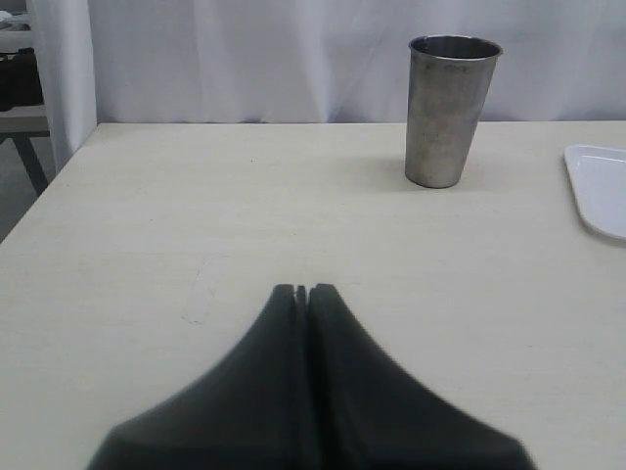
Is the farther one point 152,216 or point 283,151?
point 283,151

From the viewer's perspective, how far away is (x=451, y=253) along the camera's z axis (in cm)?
43.9

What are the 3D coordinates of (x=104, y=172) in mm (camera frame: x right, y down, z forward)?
(-245, -48, 573)

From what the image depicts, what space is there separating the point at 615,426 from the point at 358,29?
507 millimetres

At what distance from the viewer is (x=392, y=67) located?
2.134 ft

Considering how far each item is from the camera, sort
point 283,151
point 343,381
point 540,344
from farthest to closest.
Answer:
point 283,151 → point 540,344 → point 343,381

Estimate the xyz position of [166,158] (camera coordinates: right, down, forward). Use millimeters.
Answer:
(-180, -69, 603)

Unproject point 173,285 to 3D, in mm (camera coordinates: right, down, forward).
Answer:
(-116, 61, 407)

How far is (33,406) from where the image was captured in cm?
31.2

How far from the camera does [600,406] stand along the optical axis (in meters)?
0.308

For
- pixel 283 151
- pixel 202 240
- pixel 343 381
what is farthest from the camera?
pixel 283 151

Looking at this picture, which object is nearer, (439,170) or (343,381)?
(343,381)

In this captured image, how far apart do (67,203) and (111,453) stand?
52.7 cm

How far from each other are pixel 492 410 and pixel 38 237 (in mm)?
420

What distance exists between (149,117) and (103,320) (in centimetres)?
39.0

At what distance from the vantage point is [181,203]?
1.691 feet

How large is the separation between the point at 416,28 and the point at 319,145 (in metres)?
0.194

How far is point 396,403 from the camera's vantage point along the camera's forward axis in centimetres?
6.5

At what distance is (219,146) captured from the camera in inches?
24.81

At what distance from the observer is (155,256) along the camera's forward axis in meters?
0.440

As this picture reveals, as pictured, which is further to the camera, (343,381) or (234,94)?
(234,94)

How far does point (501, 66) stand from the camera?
0.646m

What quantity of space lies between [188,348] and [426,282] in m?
0.198
